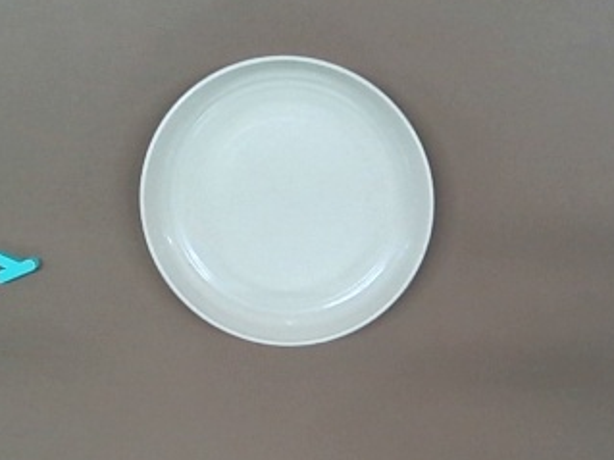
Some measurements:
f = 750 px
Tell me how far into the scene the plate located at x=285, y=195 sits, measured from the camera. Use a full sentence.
The plate located at x=285, y=195 is at a depth of 51.9 cm.
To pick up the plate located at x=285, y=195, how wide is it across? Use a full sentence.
For the plate located at x=285, y=195, the width is 19.6 cm.
